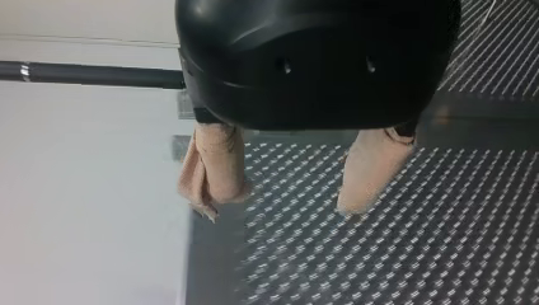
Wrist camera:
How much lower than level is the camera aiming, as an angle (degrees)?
45
